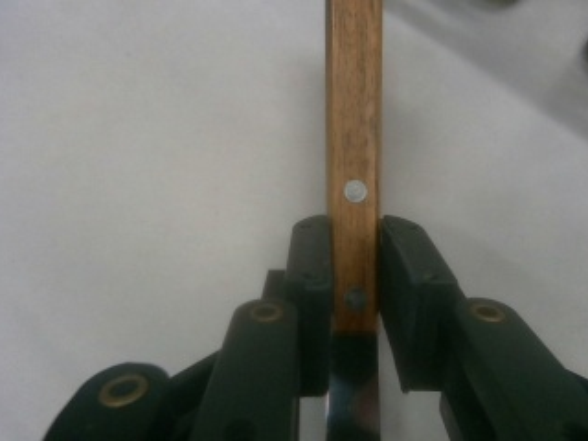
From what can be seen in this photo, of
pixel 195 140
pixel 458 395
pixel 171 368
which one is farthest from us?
pixel 195 140

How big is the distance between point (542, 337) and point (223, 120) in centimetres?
12.3

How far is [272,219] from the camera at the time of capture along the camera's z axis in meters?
0.13

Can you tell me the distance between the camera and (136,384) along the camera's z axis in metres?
0.06

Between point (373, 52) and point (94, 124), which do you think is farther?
point (94, 124)

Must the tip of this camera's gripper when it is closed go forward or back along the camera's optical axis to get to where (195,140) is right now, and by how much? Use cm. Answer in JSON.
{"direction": "forward", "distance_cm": 3.0}

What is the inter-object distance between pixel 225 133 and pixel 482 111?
8.8cm

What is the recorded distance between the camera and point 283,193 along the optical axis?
132mm

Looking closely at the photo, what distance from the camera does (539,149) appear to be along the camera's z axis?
12.5 centimetres

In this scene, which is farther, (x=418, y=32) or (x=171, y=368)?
(x=418, y=32)

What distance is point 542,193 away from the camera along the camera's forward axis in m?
0.12

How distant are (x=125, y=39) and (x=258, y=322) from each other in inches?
5.44

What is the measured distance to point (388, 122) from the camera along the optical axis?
0.441 feet

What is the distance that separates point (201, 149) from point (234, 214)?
0.03 meters

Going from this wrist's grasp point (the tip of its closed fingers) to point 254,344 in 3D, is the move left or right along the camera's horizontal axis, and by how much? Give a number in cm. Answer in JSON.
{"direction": "left", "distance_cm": 2.2}

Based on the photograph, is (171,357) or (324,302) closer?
(324,302)

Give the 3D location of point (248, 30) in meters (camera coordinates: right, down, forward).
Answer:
(-0.017, -0.072, 0.152)

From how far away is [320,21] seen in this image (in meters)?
0.15

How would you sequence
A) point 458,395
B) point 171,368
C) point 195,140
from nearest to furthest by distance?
point 458,395 < point 171,368 < point 195,140

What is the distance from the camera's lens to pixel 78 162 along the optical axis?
0.14 m

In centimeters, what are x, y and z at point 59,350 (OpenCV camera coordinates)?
(-7.2, 4.0, 12.7)

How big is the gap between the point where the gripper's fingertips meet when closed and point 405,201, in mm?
29

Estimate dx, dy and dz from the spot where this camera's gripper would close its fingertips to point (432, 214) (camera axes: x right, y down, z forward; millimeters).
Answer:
(28, -11, 12)

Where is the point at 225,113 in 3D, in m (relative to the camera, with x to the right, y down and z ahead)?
(-0.024, -0.038, 0.143)

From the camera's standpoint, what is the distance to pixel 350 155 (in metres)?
0.09

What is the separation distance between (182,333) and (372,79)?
91mm

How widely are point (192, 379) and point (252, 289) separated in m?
0.06
